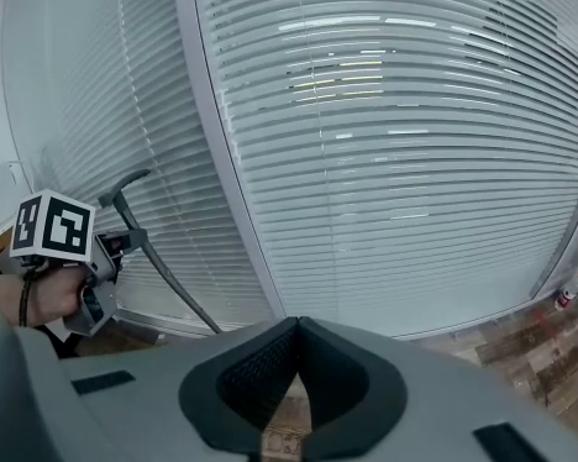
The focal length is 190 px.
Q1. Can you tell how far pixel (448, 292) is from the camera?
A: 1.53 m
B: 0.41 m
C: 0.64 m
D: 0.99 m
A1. B

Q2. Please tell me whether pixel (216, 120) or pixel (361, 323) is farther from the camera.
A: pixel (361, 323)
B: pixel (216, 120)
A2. A

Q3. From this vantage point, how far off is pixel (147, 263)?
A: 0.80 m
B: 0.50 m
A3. B

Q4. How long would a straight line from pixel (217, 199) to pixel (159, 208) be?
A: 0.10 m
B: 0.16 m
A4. B

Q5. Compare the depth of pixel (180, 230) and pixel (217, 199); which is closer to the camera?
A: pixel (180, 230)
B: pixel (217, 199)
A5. B

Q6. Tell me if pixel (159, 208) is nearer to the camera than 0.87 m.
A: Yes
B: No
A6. A

